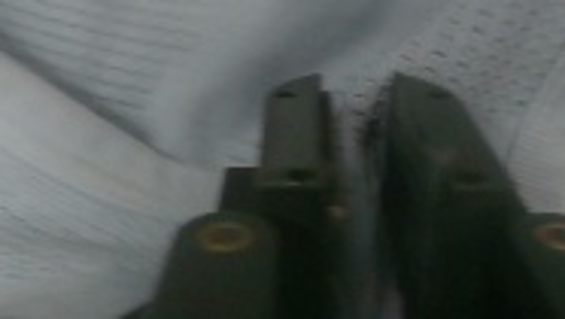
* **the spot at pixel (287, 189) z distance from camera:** 8cm.
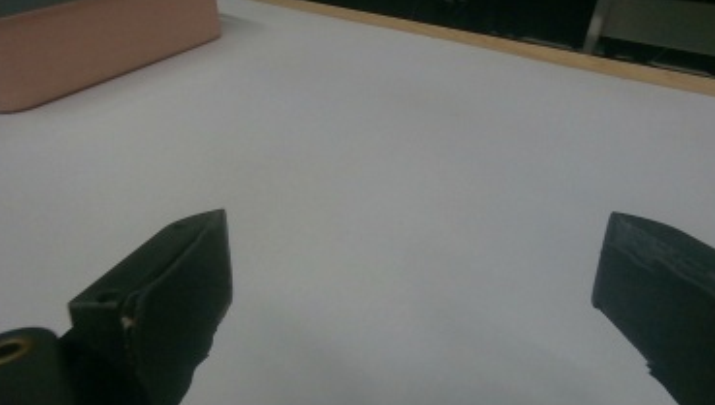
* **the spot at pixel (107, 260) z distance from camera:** 23cm.
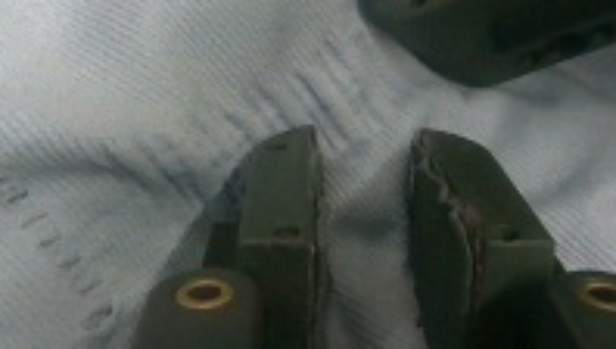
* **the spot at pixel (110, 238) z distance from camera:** 9cm.
